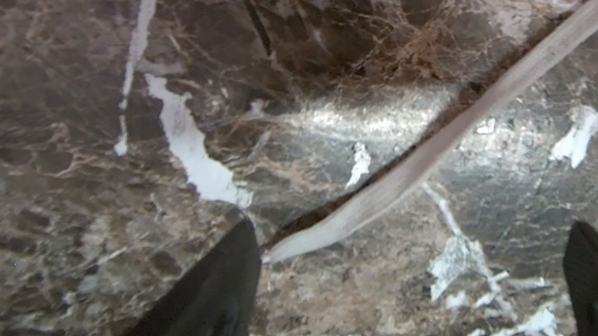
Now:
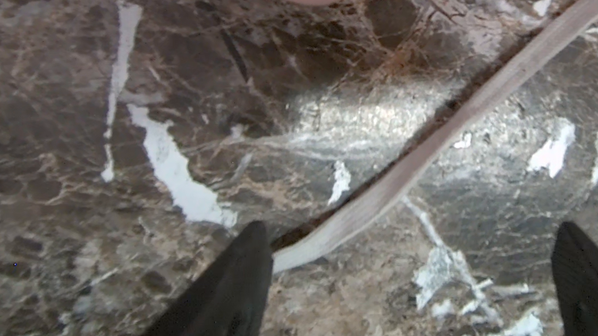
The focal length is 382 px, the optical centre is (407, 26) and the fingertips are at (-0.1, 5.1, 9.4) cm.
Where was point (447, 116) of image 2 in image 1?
[472, 100]
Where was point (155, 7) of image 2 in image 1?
out of view
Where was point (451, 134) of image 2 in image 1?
[475, 118]
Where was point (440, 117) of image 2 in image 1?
[465, 100]
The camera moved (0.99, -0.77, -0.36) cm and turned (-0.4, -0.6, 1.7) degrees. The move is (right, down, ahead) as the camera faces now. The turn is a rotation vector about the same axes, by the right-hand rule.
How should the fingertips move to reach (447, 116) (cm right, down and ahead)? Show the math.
Match in image 1: (472, 100)
Lens distortion: small
Without the rotation = (472, 100) rotated by (0.4, 0.6, -1.7) degrees = (478, 95)
Shift in x = 478 − 447 = 31 px
Pixels from centre = 478 − 407 = 71 px
Depth = (focal length × move right − pixels from centre × move ahead) / shift = (382 × 0.99 − 71 × (-0.36)) / 31 = (378.18 − (-25.56)) / 31 = 403.74 / 31 = 13.0 cm
Right of the camera ≈ 1.4 cm
Down from the camera ≈ 2.9 cm
From the fingertips = (right, down, depth) − fingertips = (1.4, 2.9, 13.0) − (-0.1, 5.1, 9.4) = (1.5, -2.2, 3.6) cm
Between the fingers? no
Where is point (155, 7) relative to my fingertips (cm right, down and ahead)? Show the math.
Match in image 1: out of view, so can't triangulate
Depth by eye ≈ 10.9 cm
Right of the camera = (x − centre x) × depth / focal length = (155 − 407) × 10.9 / 382 = -7.2 cm
Down from the camera = (y − centre y) × depth / focal length = (7 − 26) × 10.9 / 382 = -0.5 cm
From the fingertips = (right, down, depth) − fingertips = (-7.2, -0.5, 10.9) − (-0.1, 5.1, 9.4) = (-7.1, -5.6, 1.5) cm
Between the fingers? no
